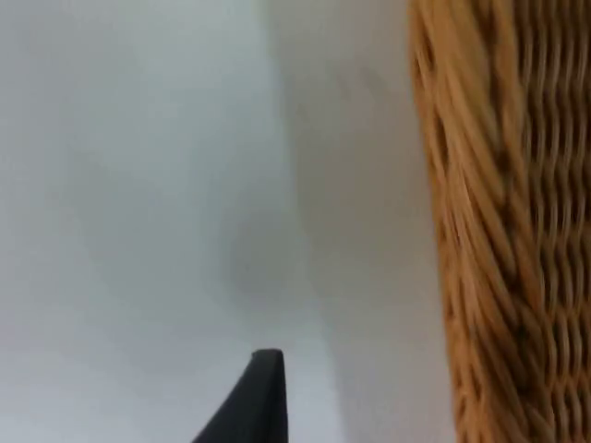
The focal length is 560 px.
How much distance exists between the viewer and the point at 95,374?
16.9cm

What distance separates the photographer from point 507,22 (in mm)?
141

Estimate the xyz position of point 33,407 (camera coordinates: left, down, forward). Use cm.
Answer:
(7.7, 5.1, 16.5)

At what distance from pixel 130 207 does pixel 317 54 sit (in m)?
0.074

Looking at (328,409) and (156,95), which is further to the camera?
(328,409)

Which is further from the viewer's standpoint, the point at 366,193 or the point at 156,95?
the point at 366,193

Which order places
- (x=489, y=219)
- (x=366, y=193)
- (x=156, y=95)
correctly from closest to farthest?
(x=489, y=219) < (x=156, y=95) < (x=366, y=193)

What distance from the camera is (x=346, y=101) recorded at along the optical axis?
18.3 centimetres

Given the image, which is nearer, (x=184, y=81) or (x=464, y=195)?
(x=464, y=195)

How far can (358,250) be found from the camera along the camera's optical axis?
7.41 inches

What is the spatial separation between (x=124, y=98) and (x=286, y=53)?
0.166 feet

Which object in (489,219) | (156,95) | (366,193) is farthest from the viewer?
(366,193)

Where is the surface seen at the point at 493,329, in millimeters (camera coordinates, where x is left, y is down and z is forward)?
(-51, 26, 151)

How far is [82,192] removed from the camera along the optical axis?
16.3cm

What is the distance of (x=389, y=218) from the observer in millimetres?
190

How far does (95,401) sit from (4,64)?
9.9 centimetres

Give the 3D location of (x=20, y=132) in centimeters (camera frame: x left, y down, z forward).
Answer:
(7.7, -2.7, 15.7)

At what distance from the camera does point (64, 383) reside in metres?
0.167

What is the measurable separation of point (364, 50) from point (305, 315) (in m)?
0.088

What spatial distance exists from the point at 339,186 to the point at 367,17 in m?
0.054

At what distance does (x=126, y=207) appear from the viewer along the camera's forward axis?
0.167 meters

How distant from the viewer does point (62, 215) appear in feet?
0.533

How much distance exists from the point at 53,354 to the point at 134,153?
0.063m
